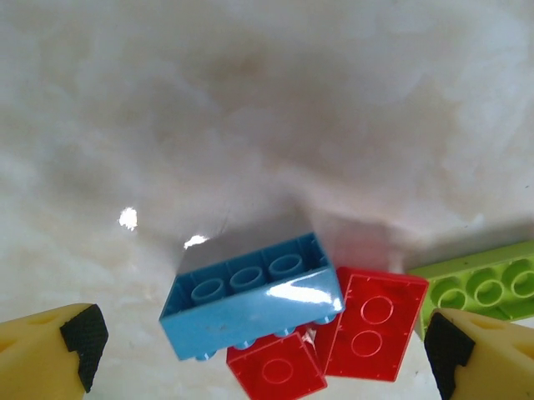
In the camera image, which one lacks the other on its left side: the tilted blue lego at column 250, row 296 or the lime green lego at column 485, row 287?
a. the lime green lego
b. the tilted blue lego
b
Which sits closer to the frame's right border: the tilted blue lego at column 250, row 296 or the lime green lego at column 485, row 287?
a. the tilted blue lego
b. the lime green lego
b
